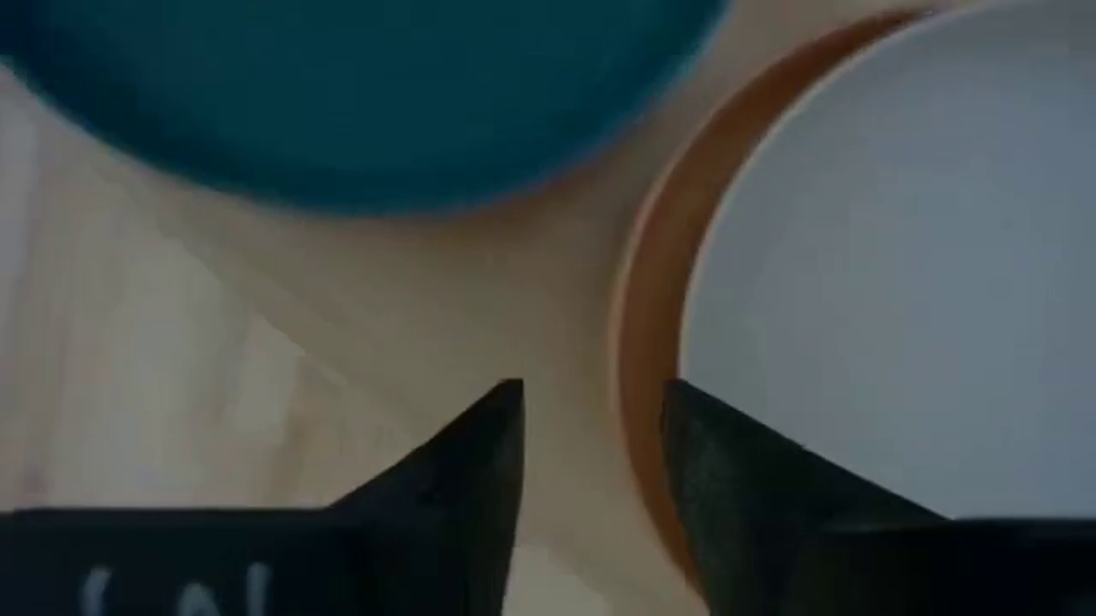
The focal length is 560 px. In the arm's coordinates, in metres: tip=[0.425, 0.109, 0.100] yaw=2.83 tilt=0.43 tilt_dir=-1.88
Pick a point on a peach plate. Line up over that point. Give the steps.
Peach plate: at (651, 343)
Going straight down, the gripper lands at: (584, 388)
Gap right in the picture ≈ 0.016 m
Gap up in the picture ≈ 0.013 m
Picture right, in the arm's axes = (cos(yaw), sin(yaw)) = (cos(2.83), sin(2.83)) = (-0.952, 0.307)
Picture up, in the arm's axes = (-sin(yaw), cos(yaw)) = (-0.307, -0.952)
Move = gap right * picture right + gap up * picture up = 0.016 * (-0.952, 0.307) + 0.013 * (-0.307, -0.952) = (-0.019, -0.007) m
Goal = tip + move = (0.425, 0.109) + (-0.019, -0.007) = (0.406, 0.102) m
Distance to move = sqrt((-0.019)^2 + (-0.007)^2) = 0.02025 m
Lined up to begin with (within 0.02 m)? 0.02025 >= 0.02, so no
